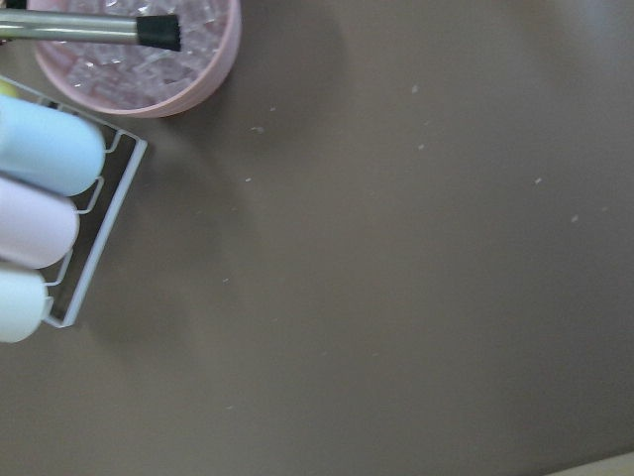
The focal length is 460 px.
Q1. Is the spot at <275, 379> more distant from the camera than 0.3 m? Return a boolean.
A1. True

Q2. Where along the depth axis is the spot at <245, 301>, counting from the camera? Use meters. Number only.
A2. 0.484

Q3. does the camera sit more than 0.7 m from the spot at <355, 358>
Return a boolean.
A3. False

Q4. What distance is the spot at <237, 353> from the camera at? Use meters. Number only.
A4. 0.483

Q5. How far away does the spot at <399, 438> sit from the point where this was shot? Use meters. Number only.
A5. 0.454

